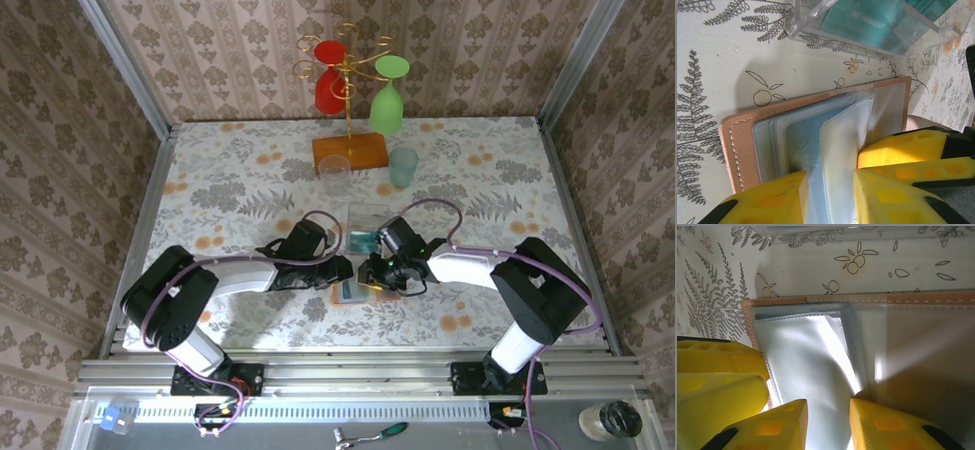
Estimate how far from the lens the card holder near (735,145) is. Report lengths in meters. Answer: about 0.075 m
Distance of point (823,131) relative to the card holder near (735,145)? Report lengths in meters. Answer: about 0.046 m
Along the viewing direction, how far away is point (723,180)? Report lengths in meters. Answer: about 0.080 m
How much farther into the scene does point (834,156) lie than point (863,7)? Report lengths in meters. Answer: about 0.033 m
